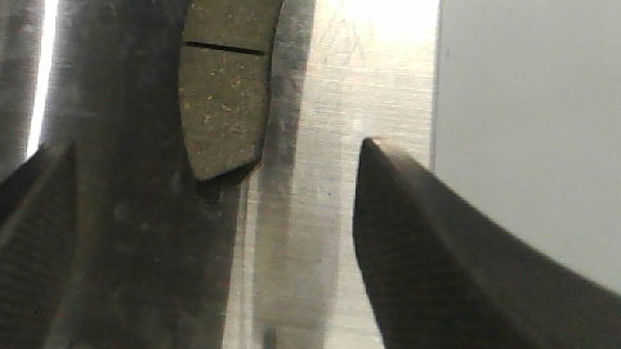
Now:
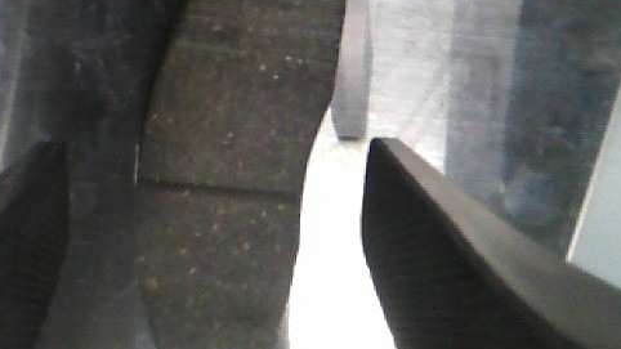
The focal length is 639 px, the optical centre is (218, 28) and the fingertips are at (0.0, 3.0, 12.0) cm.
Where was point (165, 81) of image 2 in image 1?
out of view
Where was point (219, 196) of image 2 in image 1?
[224, 51]
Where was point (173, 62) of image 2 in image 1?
out of view
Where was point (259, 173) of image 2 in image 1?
[245, 38]
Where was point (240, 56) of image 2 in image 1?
out of view
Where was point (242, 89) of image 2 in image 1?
out of view
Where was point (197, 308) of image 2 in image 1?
[211, 124]
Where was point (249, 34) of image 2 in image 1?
out of view
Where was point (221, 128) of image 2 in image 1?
[225, 12]
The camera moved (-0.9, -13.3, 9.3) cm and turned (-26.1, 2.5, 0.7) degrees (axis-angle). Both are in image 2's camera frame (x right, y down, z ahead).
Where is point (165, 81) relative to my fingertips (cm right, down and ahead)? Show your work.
In image 1: out of view, so can't triangulate
Depth by eye: about 12.4 cm
Right of the camera = (x - centre x) * depth / focal length = (165 - 218) * 12.4 / 639 = -1.0 cm
Down from the camera = (y - centre y) * depth / focal length = (81 - 28) * 12.4 / 639 = 1.0 cm
From the fingertips = (right, down, depth) - fingertips = (-1.0, 1.0, 12.4) - (0.0, 3.0, 12.0) = (-1.0, -2.0, 0.4) cm
Between the fingers? maybe
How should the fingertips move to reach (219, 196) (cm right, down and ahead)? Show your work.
In image 1: (224, 51)
Lens distortion: small
Without the rotation = (224, 51) rotated by (26.1, -2.5, -0.7) degrees = (193, -257)
Parallax in y = -257 - 196 = -453 px
Pixels from centre = -257 - 28 = -285 px
Depth = (focal length * move down - pixels from centre * move ahead) / parallax = (639 * (-13.3) - (-285) * 9.3) / (-453) = (-8498.7 - (-2650.5)) / (-453) = -5848.2 / (-453) = 12.9 cm
Right of the camera = (x - centre x) * depth / focal length = (219 - 218) * 12.9 / 639 = 0.0 cm
Down from the camera = (y - centre y) * depth / focal length = (196 - 28) * 12.9 / 639 = 3.4 cm
From the fingertips = (right, down, depth) - fingertips = (0.0, 3.4, 12.9) - (0.0, 3.0, 12.0) = (0.0, 0.4, 0.9) cm
Between the fingers? maybe
